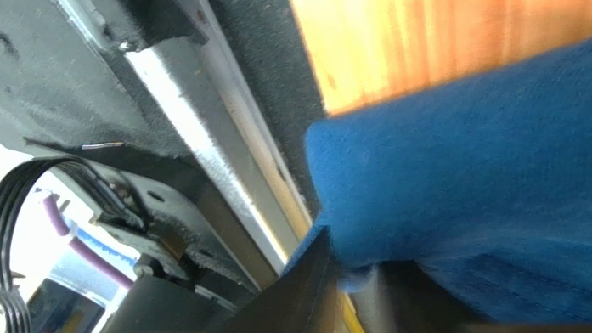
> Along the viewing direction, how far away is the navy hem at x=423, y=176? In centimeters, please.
9.1 cm
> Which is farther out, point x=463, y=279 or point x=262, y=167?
point x=262, y=167
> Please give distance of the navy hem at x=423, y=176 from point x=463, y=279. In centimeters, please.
3.8 cm
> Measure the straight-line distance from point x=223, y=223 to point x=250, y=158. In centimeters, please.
3.3 cm
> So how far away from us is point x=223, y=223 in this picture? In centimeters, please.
19.0 cm
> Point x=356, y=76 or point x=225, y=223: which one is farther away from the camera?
point x=225, y=223
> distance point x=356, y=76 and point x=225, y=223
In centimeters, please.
10.3 cm
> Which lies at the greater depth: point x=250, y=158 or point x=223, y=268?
point x=223, y=268
